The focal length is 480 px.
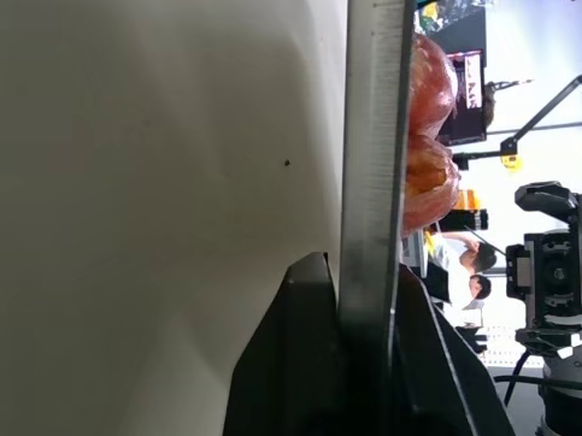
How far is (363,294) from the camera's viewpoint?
0.064 meters

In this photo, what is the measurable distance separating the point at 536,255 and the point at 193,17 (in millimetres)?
273

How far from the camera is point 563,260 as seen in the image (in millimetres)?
291

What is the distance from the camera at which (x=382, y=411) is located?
6.1 cm

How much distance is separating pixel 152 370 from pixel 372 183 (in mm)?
52

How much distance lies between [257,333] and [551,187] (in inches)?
10.43

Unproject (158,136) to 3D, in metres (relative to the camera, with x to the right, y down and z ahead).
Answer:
(-0.025, -0.016, 0.092)

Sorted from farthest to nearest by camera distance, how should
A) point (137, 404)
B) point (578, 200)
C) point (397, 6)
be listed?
1. point (578, 200)
2. point (137, 404)
3. point (397, 6)

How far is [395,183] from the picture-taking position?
0.198 ft

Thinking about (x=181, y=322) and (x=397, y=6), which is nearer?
(x=397, y=6)

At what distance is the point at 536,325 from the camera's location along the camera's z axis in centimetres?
30.2

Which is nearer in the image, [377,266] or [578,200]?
[377,266]

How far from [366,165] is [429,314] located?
27 millimetres

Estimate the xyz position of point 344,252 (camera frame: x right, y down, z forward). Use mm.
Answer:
(7, 5, 65)

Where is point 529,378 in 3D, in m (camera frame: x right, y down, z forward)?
(0.188, 0.127, 0.362)

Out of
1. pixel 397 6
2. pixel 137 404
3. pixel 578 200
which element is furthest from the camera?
pixel 578 200

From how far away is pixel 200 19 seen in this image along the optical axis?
10.7cm

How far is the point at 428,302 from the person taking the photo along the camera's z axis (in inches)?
2.98

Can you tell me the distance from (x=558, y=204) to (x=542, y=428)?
209 millimetres

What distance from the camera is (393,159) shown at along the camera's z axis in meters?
0.060

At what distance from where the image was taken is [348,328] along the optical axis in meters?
0.064

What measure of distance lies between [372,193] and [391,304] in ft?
0.050

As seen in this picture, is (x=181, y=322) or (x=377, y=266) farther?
(x=181, y=322)
